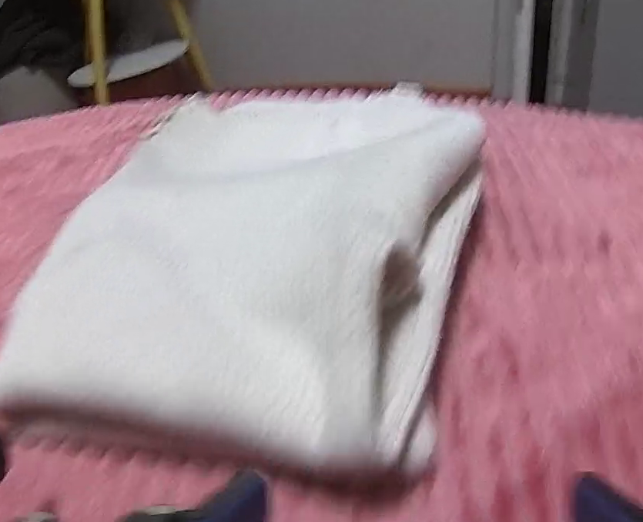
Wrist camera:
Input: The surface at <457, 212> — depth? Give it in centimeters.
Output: Around 24.7 centimeters.
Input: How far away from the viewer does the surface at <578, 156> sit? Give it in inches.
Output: Around 14.5 inches.
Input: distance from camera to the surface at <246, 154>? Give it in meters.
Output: Around 0.342 meters.
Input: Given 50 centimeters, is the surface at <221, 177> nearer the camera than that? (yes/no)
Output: Yes.
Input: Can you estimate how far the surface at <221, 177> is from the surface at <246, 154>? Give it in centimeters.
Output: Around 4.1 centimeters.
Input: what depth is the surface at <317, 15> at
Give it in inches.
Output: Around 67.2 inches.
